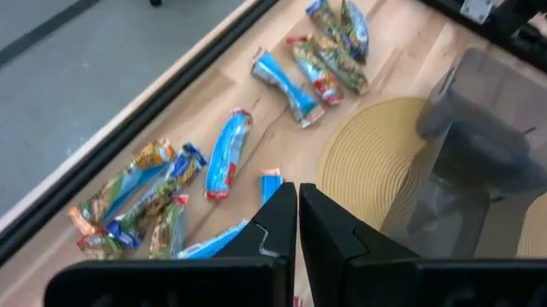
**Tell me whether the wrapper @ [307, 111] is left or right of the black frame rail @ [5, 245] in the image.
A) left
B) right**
B

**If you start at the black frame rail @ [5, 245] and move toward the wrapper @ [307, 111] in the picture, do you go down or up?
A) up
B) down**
A

